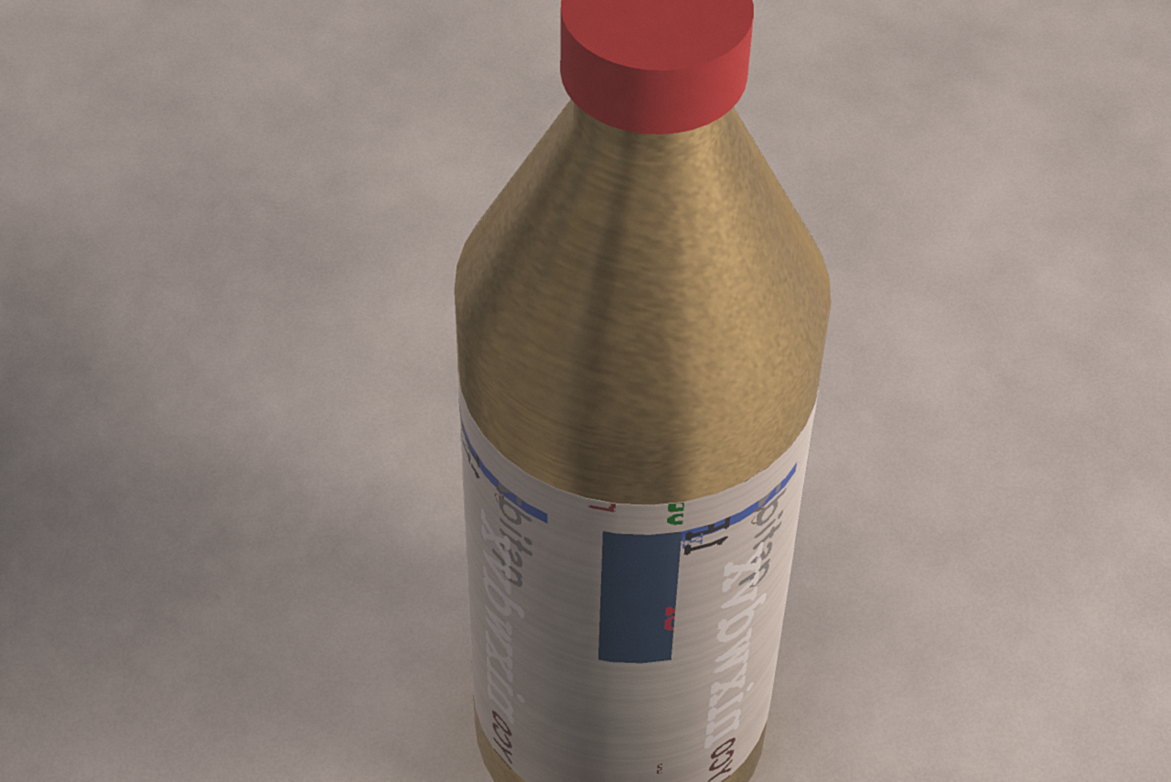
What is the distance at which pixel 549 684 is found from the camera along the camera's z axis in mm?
420

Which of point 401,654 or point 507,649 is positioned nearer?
point 507,649

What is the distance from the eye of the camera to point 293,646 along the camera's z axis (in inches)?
19.48

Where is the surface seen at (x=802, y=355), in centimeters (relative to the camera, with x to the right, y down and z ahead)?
(3.7, -0.6, 36.1)

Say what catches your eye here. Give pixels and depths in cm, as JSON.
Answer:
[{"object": "bottle", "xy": [636, 412], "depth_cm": 35.1}]

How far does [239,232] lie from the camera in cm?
58.3

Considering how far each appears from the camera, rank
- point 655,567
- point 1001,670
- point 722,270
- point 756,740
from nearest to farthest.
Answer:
point 722,270
point 655,567
point 756,740
point 1001,670

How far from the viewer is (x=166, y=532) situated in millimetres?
516

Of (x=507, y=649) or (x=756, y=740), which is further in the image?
(x=756, y=740)

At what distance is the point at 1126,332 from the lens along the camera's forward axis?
56.3 centimetres

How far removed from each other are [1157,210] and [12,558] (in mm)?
325

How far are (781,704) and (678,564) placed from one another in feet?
0.378

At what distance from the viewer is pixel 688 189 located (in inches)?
13.26

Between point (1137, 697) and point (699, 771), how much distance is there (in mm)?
113

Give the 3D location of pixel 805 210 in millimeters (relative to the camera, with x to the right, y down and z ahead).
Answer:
(62, -51, 591)

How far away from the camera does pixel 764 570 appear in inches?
15.82

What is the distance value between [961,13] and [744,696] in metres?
0.291

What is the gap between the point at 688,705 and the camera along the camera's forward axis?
422 mm
